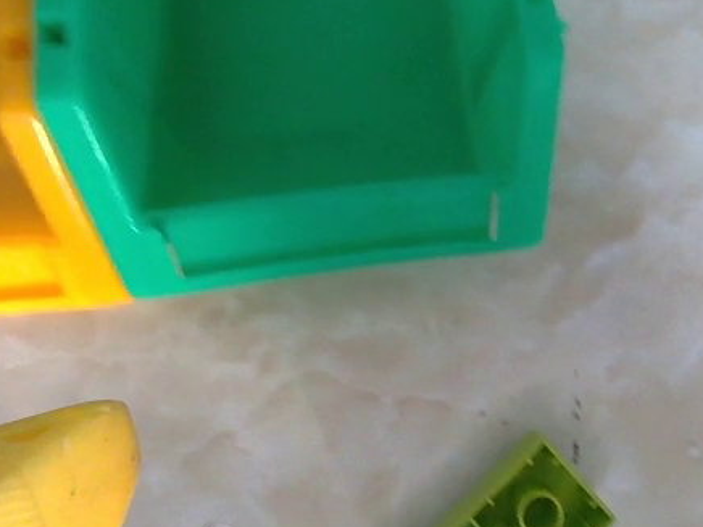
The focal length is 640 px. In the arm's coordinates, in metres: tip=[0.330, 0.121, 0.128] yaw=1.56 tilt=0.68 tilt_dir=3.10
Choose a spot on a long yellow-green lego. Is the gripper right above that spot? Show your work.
Long yellow-green lego: at (505, 521)
Where the gripper would land: (435, 383)
Gap right in the image ≈ 0.019 m
Gap up in the image ≈ -0.039 m
Image right, in the arm's axes = (cos(yaw), sin(yaw)) = (cos(1.56), sin(1.56)) = (0.011, 1.000)
Image up, in the arm's axes = (-sin(yaw), cos(yaw)) = (-1.000, 0.011)
Move = gap right × image right + gap up × image up = 0.019 × (0.011, 1.000) + (-0.039) × (-1.000, 0.011) = (0.039, 0.019) m
Target = tip + move = (0.330, 0.121) + (0.039, 0.019) = (0.369, 0.140) m
Length of the move = √(0.039² + 0.019²) = 0.043 m
Lined up (within 0.02 m)? 0.043 ≥ 0.02, so no
